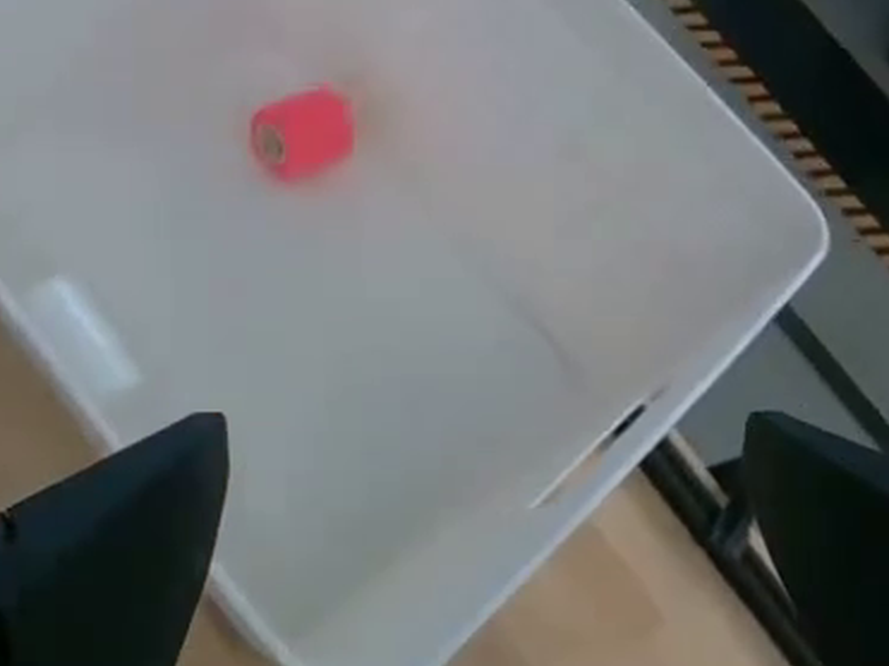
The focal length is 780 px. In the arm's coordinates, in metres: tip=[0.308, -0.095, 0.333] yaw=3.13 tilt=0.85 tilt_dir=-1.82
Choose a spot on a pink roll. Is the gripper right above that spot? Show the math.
Pink roll: at (300, 135)
Where the gripper would land: (290, 641)
Error right in the picture ≈ -0.021 m
Error up in the picture ≈ 0.295 m
Picture right, in the arm's axes = (cos(yaw), sin(yaw)) = (cos(3.13), sin(3.13)) = (-1.000, 0.012)
Picture up, in the arm's axes = (-sin(yaw), cos(yaw)) = (-0.012, -1.000)
Move = error right × picture right + error up × picture up = -0.021 × (-1.000, 0.012) + 0.295 × (-0.012, -1.000) = (0.017, -0.295) m
New position = tip + move = (0.308, -0.095) + (0.017, -0.295) = (0.325, -0.390) m
Length of the move = √(0.017² + (-0.295)²) = 0.295 m
Lined up (within 0.02 m)? 0.295 ≥ 0.02, so no
